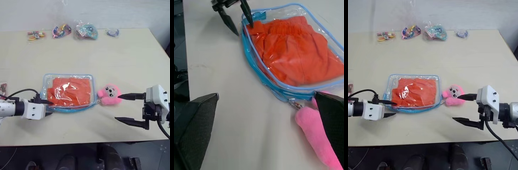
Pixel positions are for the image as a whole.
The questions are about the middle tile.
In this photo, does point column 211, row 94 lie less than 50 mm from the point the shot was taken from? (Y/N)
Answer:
N.
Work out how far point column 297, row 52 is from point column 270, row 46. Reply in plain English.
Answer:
They're about 54 mm apart.
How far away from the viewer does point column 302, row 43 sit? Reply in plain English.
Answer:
Estimated at 280 mm.
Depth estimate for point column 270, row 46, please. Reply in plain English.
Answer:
273 mm or so.
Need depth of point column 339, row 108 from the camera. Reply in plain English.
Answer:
About 71 mm.
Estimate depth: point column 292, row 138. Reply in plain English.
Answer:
I'd estimate 201 mm.
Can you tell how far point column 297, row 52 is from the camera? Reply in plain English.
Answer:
It's 270 mm away.
